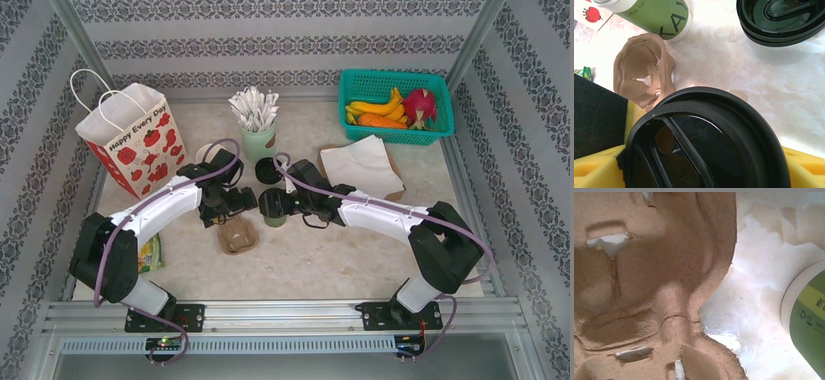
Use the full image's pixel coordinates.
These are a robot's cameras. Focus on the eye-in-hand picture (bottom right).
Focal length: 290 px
- what is distance between the pulp carrier at x=626, y=270 and the surface at x=756, y=349
(Unit: inches) Roughly is fine. Leave out the unit.
= 4
- Depth-wise, which is further back, the surface at x=756, y=349 or the pulp carrier at x=626, y=270?
= surface at x=756, y=349
- If you stretched a string from the surface at x=726, y=222 straight to the surface at x=650, y=266, how long would it be (inches)? Roughly is fine. Leave out the unit.
= 2
- Say the depth of the surface at x=726, y=222. (Unit: inches) Roughly is fine. Leave out the unit.
= 4
- distance the surface at x=691, y=203 and the surface at x=721, y=298
(Unit: inches) Roughly is fine. Leave out the unit.
= 3
- How much extra distance from the camera does the surface at x=721, y=298 have compared with the surface at x=691, y=203 (inches)? Roughly is fine. Leave out the unit.
= 3
